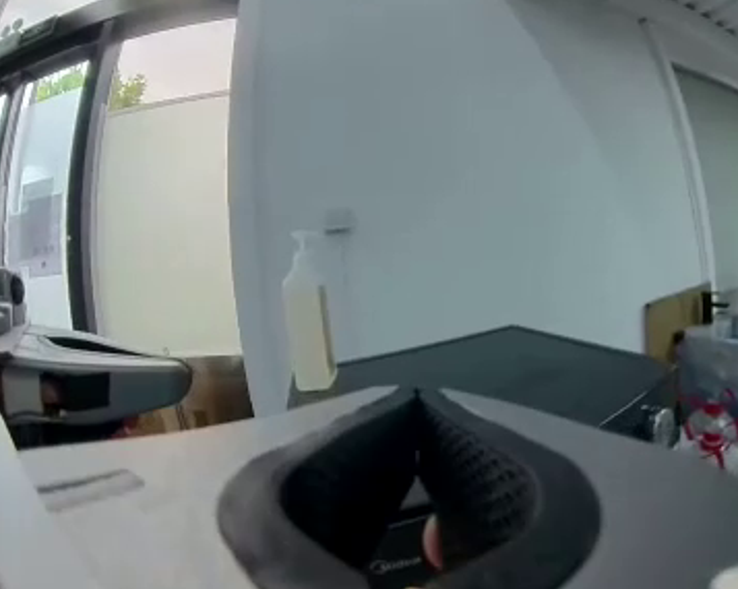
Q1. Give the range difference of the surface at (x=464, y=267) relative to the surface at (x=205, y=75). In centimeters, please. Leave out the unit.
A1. -22.2

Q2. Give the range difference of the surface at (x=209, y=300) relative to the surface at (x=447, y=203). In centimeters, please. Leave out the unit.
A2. 35.7

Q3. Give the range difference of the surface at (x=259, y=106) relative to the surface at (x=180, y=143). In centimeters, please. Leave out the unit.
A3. -33.1

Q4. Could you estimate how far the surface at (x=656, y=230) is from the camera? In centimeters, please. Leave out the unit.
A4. 110.0

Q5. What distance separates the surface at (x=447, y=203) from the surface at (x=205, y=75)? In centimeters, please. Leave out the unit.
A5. 138.7

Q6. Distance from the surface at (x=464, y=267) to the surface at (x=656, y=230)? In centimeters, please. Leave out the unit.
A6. 105.2

